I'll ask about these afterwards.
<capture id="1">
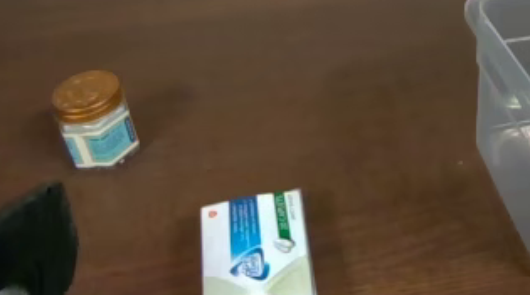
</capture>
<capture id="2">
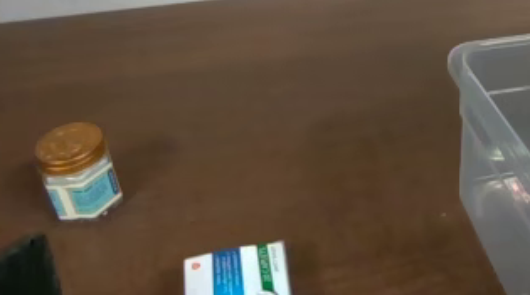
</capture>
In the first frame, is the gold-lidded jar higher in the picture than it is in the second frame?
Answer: yes
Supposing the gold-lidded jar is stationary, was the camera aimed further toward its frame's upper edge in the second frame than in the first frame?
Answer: yes
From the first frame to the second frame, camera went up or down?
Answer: up
